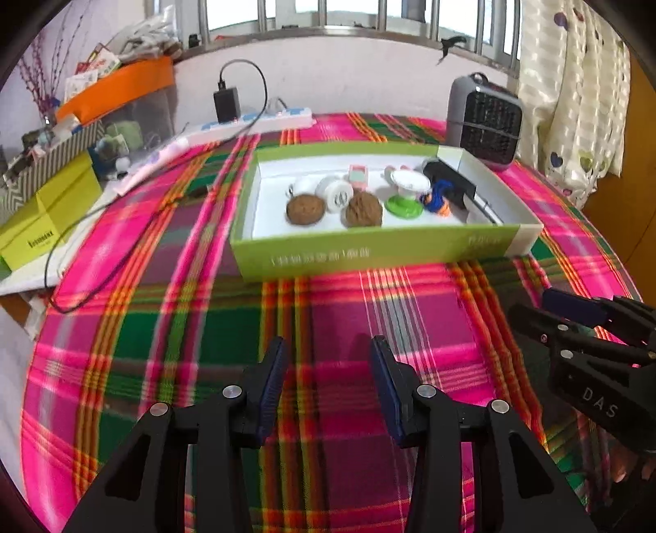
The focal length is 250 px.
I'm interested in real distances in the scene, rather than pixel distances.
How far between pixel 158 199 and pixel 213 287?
180 millimetres

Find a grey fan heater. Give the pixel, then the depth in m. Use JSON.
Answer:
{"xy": [486, 119], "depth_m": 0.231}

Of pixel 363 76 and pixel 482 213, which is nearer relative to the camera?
pixel 482 213

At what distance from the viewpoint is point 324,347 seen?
0.131m

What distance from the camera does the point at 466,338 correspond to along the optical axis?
131mm

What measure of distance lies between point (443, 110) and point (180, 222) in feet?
2.190

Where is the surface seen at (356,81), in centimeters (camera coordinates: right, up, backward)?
(6.8, 46.6, -45.9)

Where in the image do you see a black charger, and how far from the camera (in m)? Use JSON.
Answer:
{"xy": [227, 105], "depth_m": 0.339}

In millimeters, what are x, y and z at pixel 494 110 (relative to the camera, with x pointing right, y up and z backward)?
(216, 219, -218)

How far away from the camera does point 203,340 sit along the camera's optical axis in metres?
0.133

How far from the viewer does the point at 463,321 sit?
0.455 ft

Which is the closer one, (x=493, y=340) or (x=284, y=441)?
(x=284, y=441)

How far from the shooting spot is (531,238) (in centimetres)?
15.9

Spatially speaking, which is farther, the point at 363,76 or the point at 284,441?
the point at 363,76

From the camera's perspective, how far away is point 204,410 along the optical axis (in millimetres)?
65

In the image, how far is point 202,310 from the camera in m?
0.146

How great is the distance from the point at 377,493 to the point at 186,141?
1.568ft

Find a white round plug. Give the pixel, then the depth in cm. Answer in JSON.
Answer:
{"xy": [333, 193], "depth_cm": 18.7}

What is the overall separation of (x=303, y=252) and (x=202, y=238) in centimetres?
10.4

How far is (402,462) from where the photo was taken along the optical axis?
0.091 m
